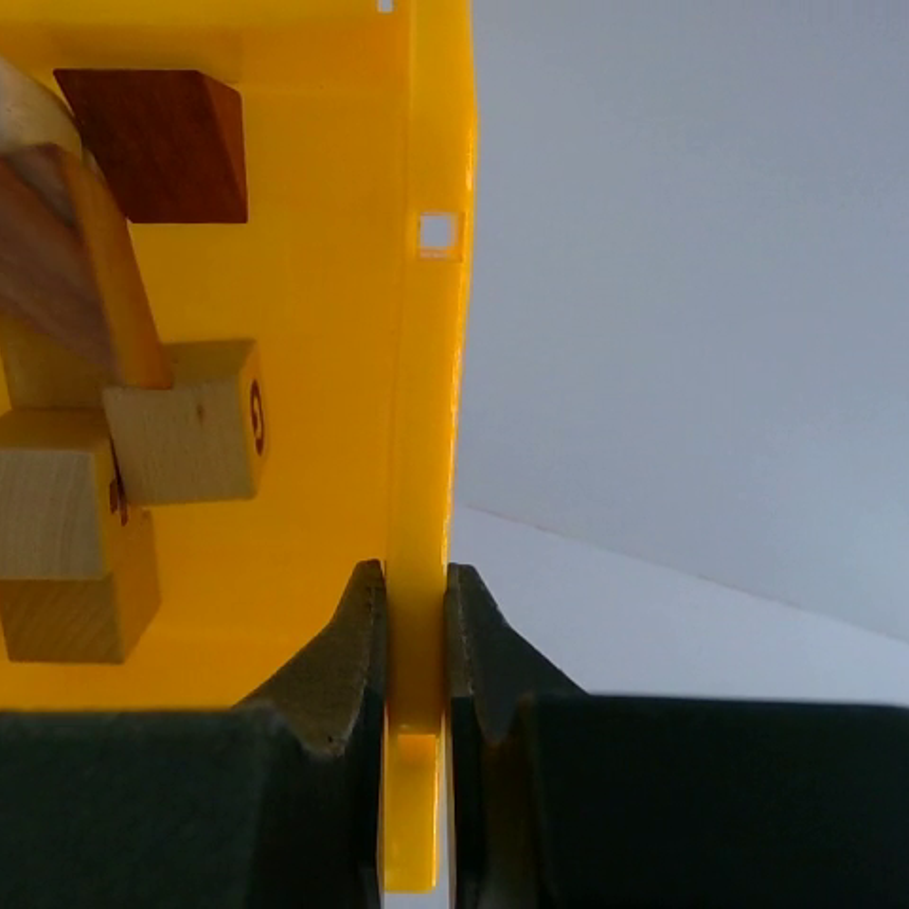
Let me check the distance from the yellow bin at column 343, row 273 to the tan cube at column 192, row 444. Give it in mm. 57 millimetres
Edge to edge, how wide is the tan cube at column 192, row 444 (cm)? 3.6 centimetres
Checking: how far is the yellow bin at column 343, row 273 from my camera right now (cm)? 18.8 centimetres
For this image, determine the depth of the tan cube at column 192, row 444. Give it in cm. 17.5 centimetres
